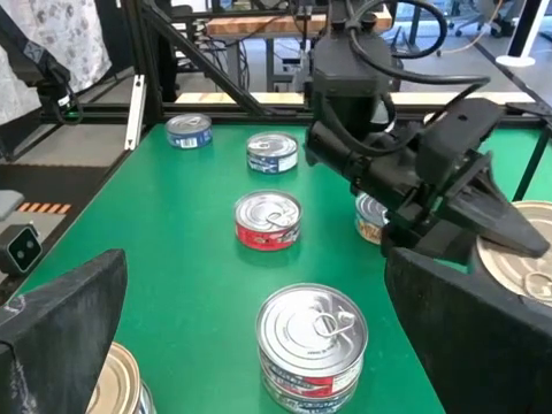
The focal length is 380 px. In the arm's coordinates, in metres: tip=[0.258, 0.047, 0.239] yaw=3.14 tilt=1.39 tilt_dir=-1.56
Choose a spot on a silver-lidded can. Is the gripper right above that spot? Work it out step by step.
Silver-lidded can: at (312, 323)
Going straight down, the gripper lands: below the picture
Offset right in the picture: about 0.046 m
Offset up in the picture: about 0.123 m
Picture right, in the arm's axes = (cos(yaw), sin(yaw)) = (cos(3.14), sin(3.14)) = (-1.000, 0.002)
Picture up, in the arm's axes = (-sin(yaw), cos(yaw)) = (-0.002, -1.000)
Move = offset right * picture right + offset up * picture up = 0.046 * (-1.000, 0.002) + 0.123 * (-0.002, -1.000) = (-0.046, -0.123) m
Goal = tip + move = (0.258, 0.047) + (-0.046, -0.123) = (0.212, -0.076) m
Distance to move = sqrt((-0.046)^2 + (-0.123)^2) = 0.131 m
Lined up (within 0.02 m)? 0.131 >= 0.02, so no
